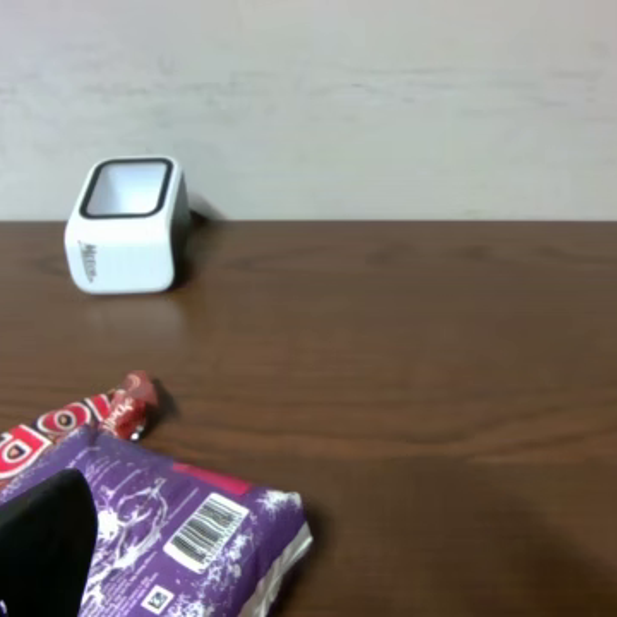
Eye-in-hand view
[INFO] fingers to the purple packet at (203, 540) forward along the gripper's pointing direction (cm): 7.9
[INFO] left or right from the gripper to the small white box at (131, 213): left
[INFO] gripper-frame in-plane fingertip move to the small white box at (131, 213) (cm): left 19.2 / down 4.9
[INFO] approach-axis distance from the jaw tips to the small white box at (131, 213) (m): 0.376
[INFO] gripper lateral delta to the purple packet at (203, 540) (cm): left 5.9
